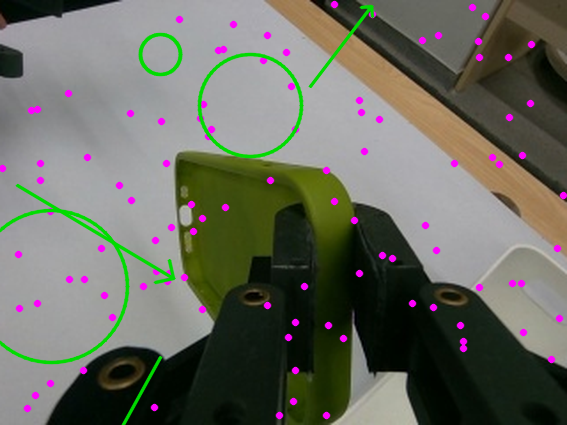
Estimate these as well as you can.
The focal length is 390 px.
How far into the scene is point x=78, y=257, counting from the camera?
338 mm
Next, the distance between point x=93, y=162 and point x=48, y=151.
47 mm
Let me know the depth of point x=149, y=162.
404 mm
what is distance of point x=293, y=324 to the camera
72 mm
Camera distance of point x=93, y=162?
396 mm
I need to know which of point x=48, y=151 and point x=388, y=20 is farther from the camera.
point x=388, y=20
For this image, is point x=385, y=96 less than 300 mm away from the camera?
no
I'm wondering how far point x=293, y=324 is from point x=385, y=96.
517 mm
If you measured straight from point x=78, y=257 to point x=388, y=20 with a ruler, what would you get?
1657 mm
